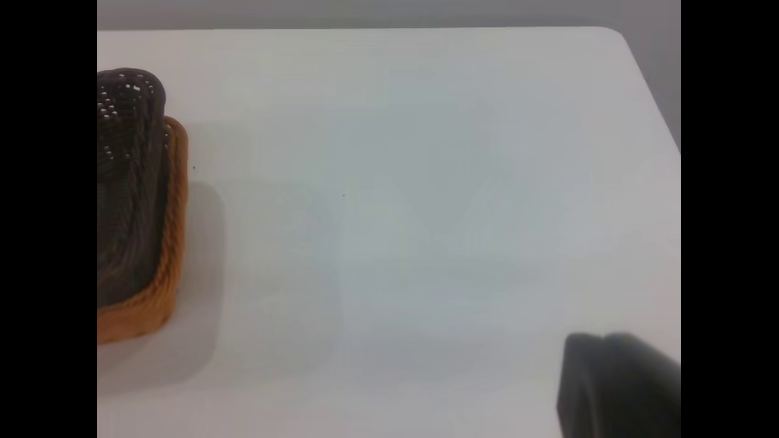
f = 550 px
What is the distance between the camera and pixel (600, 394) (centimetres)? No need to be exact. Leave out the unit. 10
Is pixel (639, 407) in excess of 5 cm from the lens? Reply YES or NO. YES
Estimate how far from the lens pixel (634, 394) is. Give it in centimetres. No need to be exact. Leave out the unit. 10
